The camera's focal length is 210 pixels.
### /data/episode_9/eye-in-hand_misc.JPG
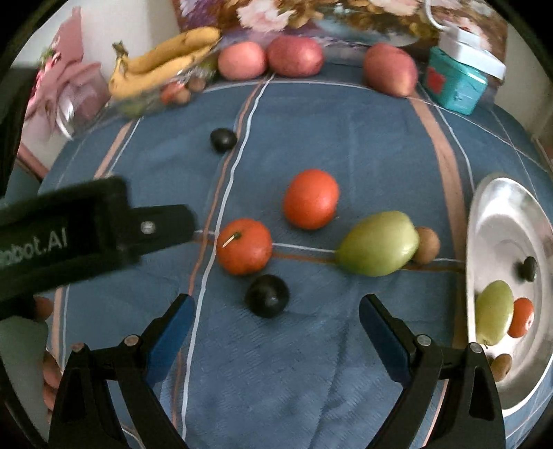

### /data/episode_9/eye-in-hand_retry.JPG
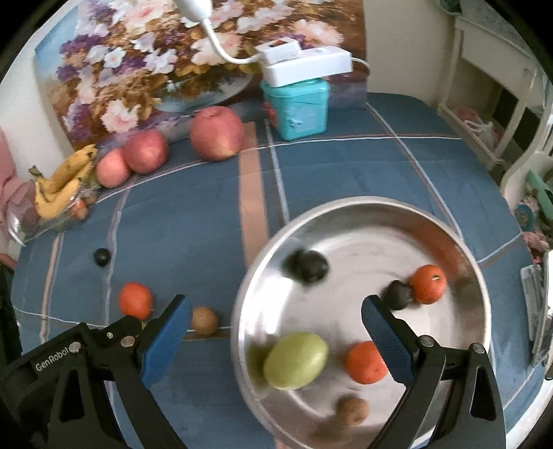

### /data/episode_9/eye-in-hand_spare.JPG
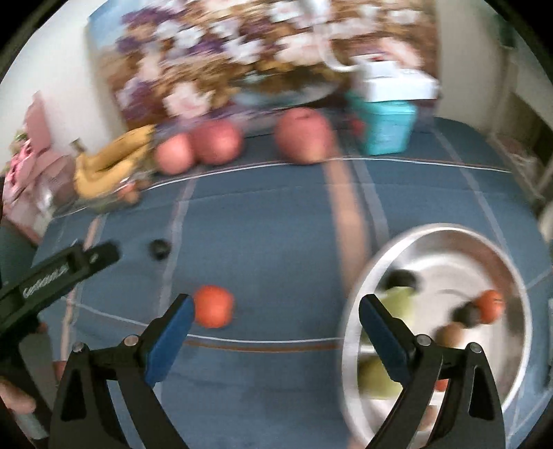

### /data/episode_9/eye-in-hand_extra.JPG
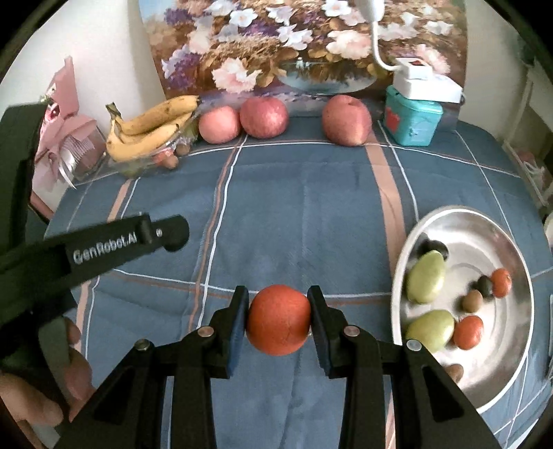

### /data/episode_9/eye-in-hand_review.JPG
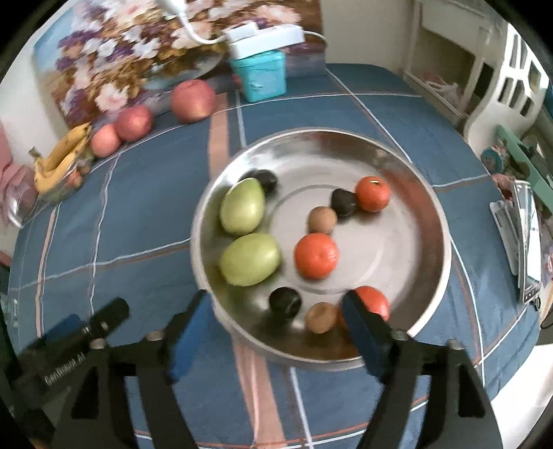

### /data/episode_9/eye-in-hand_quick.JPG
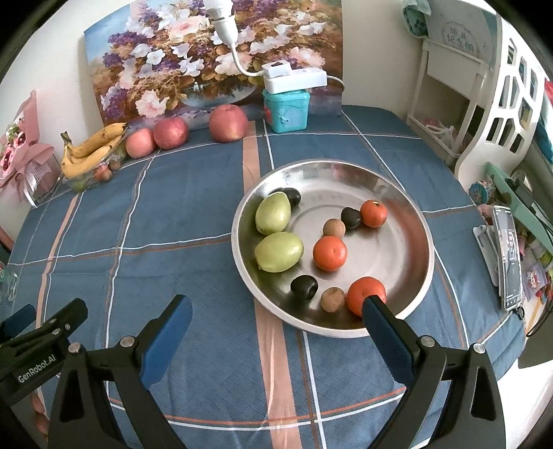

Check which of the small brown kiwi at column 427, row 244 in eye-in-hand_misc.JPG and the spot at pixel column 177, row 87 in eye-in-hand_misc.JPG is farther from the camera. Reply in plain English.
the spot at pixel column 177, row 87 in eye-in-hand_misc.JPG
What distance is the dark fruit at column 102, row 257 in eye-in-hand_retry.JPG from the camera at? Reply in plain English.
It's about 21.4 centimeters away.
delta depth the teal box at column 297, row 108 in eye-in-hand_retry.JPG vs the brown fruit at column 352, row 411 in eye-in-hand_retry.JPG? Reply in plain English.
12.4 centimeters farther.
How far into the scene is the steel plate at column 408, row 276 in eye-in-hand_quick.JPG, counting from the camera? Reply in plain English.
It's about 20.4 centimeters away.
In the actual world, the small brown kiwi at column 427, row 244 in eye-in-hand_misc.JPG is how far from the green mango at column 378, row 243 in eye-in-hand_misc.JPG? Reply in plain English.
approx 4.1 centimeters
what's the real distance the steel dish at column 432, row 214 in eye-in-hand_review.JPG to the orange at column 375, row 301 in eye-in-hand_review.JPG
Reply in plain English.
It's about 10.7 centimeters.
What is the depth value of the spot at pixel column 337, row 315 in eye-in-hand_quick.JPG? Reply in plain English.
The camera is 19.2 centimeters from the spot at pixel column 337, row 315 in eye-in-hand_quick.JPG.
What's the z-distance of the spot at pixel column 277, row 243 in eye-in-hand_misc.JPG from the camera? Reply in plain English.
Maybe 14.9 centimeters.
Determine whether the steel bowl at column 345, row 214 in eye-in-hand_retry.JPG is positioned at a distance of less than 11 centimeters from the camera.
Nope
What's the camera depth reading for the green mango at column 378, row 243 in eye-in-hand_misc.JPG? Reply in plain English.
It's about 10.9 centimeters away.
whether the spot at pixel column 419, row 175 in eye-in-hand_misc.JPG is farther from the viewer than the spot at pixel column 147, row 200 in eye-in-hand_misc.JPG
Nope
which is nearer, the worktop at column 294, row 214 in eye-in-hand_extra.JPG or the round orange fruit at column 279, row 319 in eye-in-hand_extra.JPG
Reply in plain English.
The round orange fruit is closest.
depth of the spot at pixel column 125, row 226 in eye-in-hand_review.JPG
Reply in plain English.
22.7 centimeters from the camera.
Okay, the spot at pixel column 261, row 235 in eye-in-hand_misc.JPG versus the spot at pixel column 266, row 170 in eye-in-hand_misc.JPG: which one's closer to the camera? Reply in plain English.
The spot at pixel column 261, row 235 in eye-in-hand_misc.JPG is nearer the lens.
